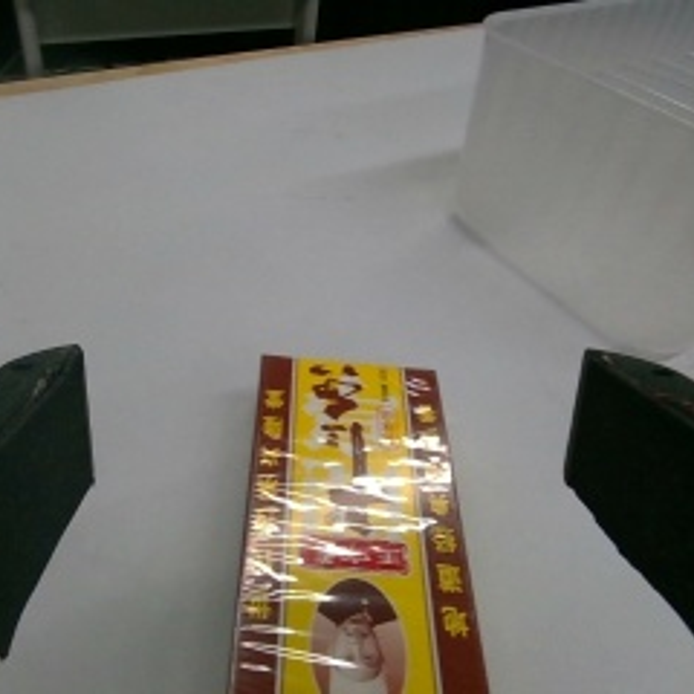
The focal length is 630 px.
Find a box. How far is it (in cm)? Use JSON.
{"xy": [357, 626], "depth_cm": 15.1}
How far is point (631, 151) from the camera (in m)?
0.222
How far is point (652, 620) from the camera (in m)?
0.181
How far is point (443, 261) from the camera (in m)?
0.298
